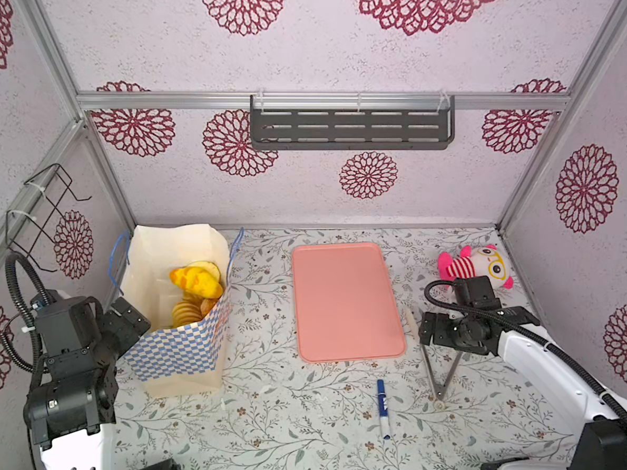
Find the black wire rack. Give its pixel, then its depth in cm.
(50, 188), 82.9 cm
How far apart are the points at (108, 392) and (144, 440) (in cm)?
45.5
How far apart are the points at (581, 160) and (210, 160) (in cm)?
94.9
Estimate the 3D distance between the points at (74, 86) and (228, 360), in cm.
74.5
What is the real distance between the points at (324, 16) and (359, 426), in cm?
87.9
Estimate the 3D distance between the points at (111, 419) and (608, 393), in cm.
58.8
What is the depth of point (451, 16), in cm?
82.5
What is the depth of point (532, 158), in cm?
108.9
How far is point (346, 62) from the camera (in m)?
0.898
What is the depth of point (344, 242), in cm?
120.6
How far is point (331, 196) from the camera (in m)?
1.206
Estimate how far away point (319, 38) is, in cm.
85.9
